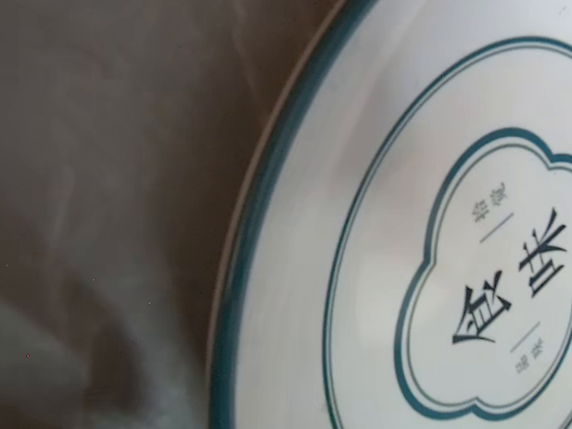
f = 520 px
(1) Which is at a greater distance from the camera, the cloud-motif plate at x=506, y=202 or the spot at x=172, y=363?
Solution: The cloud-motif plate at x=506, y=202
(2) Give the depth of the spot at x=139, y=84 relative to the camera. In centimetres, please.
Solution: 10 centimetres
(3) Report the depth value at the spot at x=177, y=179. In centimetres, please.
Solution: 11 centimetres
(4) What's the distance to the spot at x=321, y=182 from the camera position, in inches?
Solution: 4 inches
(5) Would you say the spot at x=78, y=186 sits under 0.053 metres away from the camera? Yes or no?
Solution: No
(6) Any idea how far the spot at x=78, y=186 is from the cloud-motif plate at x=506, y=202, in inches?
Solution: 4 inches
